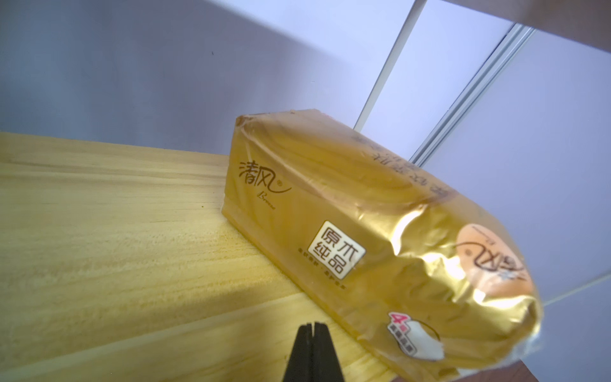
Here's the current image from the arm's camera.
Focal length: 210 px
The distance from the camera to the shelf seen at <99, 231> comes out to 11.1 cm.
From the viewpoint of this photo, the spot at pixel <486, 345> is 8.7 cm away.
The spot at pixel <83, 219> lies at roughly 11.2 cm from the camera.
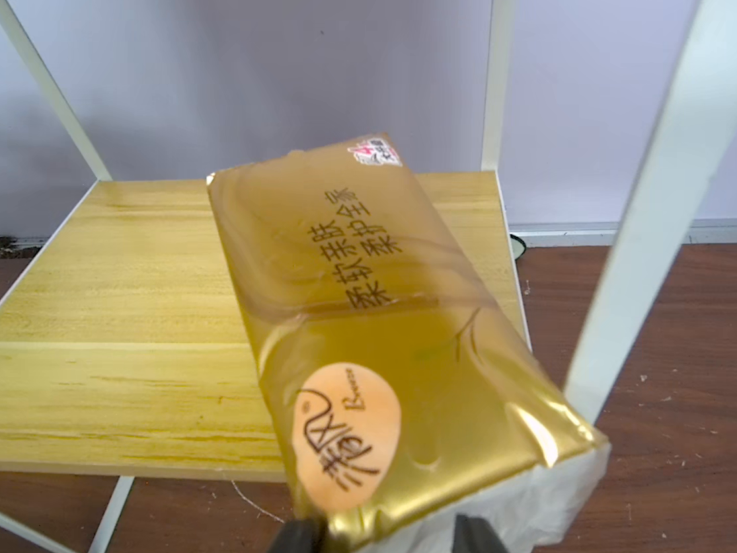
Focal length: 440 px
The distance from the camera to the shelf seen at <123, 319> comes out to 24.0 cm.
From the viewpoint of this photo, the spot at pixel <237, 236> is 15.5 cm away.
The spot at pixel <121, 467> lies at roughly 18.4 cm from the camera.
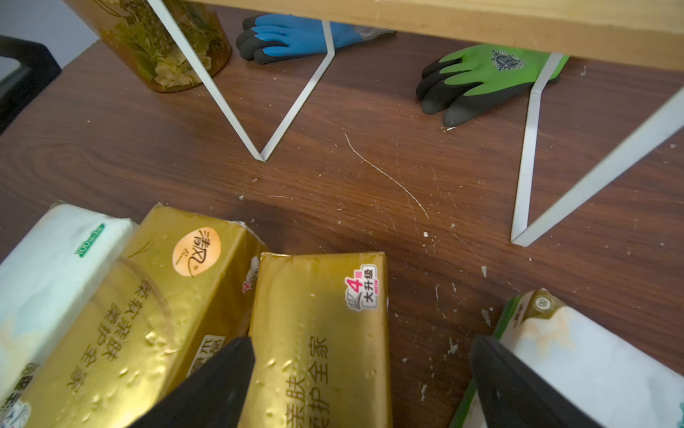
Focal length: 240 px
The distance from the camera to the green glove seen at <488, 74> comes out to 29.2 cm.
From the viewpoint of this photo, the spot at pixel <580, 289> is 20.2 cm away.
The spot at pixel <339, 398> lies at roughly 12.2 cm from the camera.
